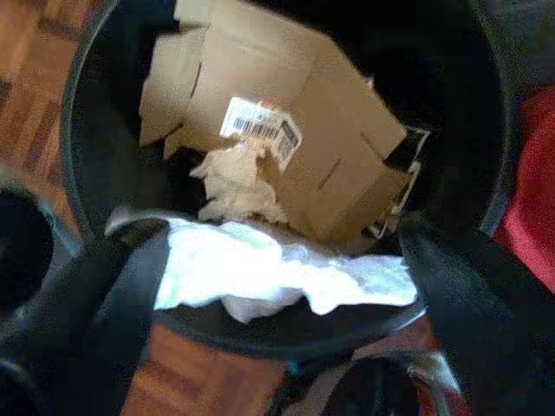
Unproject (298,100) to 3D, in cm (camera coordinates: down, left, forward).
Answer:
(-10.0, -2.0, 33.6)

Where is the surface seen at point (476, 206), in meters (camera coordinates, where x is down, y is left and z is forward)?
(0.001, -0.128, 0.225)

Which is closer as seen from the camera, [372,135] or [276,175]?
[372,135]

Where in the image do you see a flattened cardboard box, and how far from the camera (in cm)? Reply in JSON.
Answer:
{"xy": [287, 172], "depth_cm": 35.5}

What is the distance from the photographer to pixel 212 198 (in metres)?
0.375

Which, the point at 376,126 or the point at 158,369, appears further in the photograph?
the point at 158,369

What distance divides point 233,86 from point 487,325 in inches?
12.60

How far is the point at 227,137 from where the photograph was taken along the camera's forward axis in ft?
1.214

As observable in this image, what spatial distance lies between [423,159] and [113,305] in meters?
0.281

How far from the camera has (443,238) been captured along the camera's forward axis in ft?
0.262

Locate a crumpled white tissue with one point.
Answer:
(278, 272)

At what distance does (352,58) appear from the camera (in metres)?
0.312

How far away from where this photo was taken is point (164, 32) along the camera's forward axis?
284mm

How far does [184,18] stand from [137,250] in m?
0.264

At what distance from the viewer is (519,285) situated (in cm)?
6.4

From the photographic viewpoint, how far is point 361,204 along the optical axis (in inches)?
11.76

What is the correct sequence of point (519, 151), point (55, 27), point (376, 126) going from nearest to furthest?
point (519, 151) < point (376, 126) < point (55, 27)

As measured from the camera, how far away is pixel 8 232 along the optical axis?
0.794 feet
